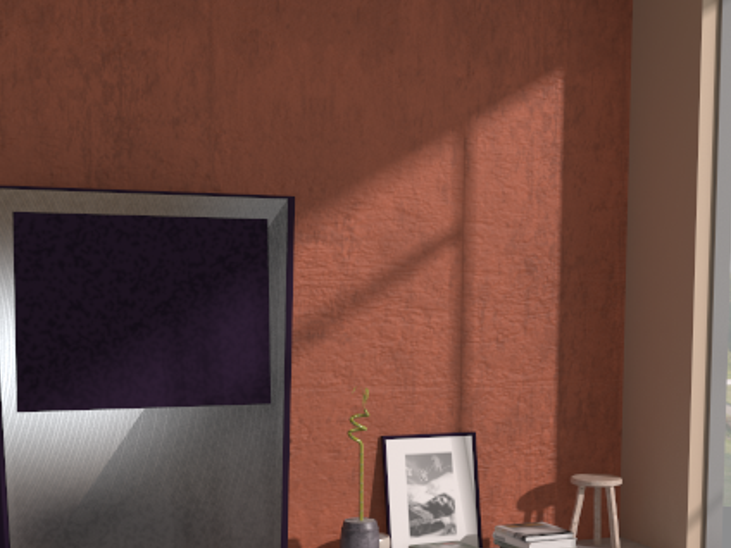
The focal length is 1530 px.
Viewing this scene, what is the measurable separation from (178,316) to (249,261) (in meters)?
0.36

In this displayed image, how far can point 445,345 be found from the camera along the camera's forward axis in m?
6.92

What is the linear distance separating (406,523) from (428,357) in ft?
2.45

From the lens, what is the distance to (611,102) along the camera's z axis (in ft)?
23.7

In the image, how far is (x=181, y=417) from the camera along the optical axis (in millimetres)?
6004

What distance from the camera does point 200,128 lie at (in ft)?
21.2

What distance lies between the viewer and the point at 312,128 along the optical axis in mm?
6656

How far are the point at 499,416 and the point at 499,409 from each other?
0.03 m

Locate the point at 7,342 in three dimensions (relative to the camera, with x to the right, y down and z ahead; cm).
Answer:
(-129, 25, 577)

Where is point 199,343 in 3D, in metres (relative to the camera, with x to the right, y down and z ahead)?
(-0.64, 0.27, 6.04)

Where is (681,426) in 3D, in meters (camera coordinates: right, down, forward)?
(1.43, 0.69, 6.81)

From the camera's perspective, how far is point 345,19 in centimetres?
670

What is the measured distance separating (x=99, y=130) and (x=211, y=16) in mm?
665

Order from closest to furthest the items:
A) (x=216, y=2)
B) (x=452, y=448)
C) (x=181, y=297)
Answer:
(x=181, y=297)
(x=216, y=2)
(x=452, y=448)

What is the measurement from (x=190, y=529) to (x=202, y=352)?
2.26 feet

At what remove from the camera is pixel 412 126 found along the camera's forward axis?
22.4 ft

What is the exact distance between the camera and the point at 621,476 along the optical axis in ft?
23.9

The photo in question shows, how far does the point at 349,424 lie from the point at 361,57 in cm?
159

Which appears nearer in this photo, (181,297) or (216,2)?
(181,297)

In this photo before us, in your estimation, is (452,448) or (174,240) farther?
(452,448)

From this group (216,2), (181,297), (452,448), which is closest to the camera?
(181,297)

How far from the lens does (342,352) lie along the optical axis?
6729mm

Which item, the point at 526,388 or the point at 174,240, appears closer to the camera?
the point at 174,240
